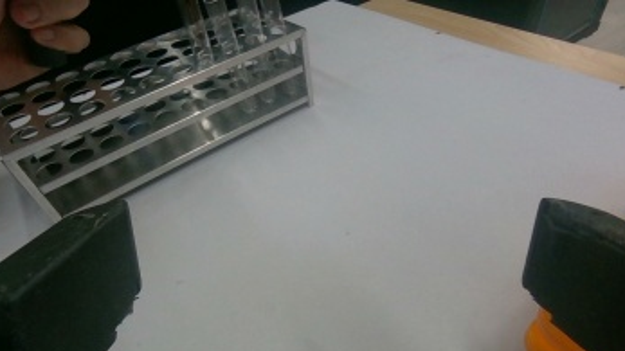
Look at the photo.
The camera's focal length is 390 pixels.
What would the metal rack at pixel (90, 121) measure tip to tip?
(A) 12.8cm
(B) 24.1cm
(B) 24.1cm
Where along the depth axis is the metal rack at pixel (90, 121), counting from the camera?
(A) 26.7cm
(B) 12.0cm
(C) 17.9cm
(A) 26.7cm
